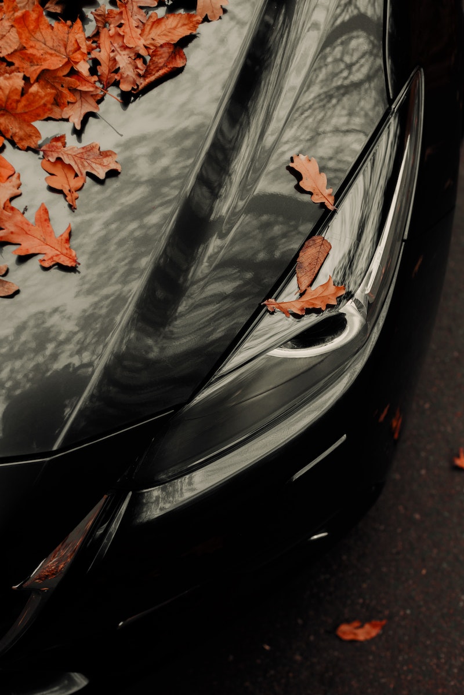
Camera distance of the oak leaf near (309, 299)? Answer in a sentence.
It's roughly 124 centimeters from the lens.
Camera distance of point (173, 66)? Answer in a sentence.
It's roughly 134 centimeters from the lens.
Camera distance of the headlight housing near (312, 340)? Answer in a sentence.
It's roughly 125 centimeters from the lens.
Camera distance of point (87, 239)? Answer in a sentence.
It's roughly 126 centimeters from the lens.
Camera distance of point (220, 471)? Answer in a sentence.
It's roughly 121 centimeters from the lens.
Camera distance of point (351, 67)? Answer in a sentence.
It's roughly 132 centimeters from the lens.
